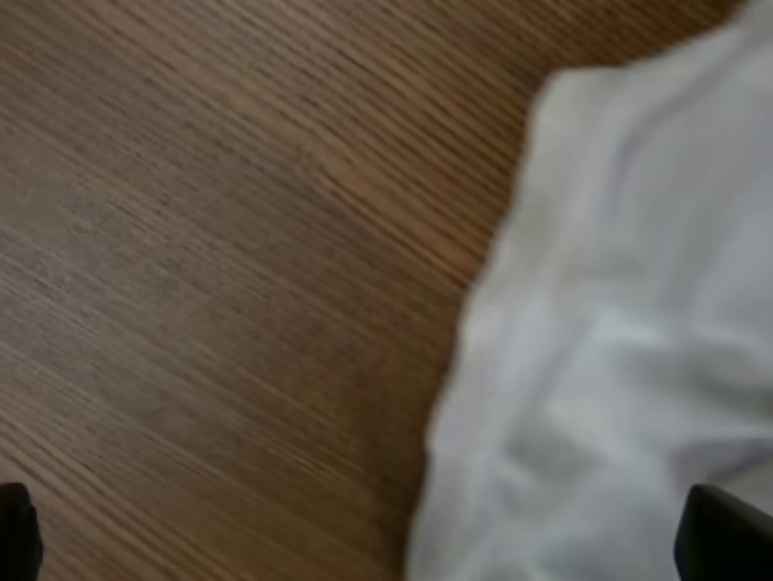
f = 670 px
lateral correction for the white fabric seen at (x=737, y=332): right
